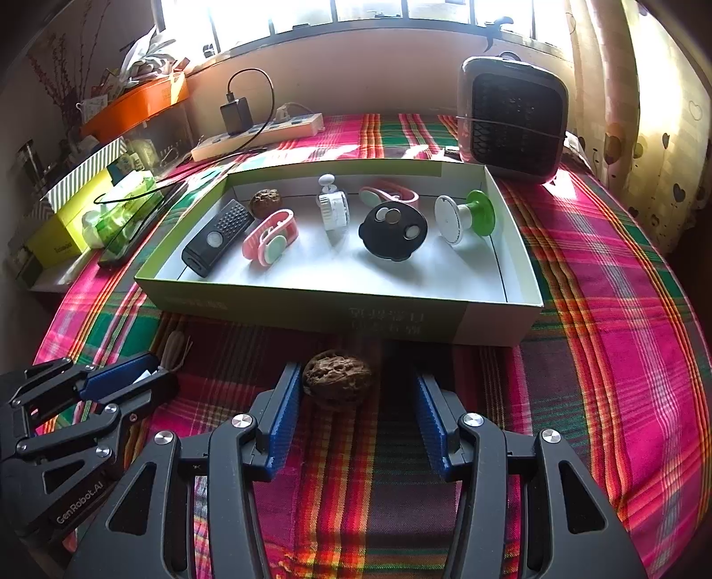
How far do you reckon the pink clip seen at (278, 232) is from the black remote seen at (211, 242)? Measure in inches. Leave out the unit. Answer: 2.1
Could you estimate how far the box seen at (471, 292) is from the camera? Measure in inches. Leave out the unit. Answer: 6.0
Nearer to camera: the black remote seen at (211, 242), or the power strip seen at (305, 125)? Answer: black remote
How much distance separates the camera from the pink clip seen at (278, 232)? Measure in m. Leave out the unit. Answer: 0.185
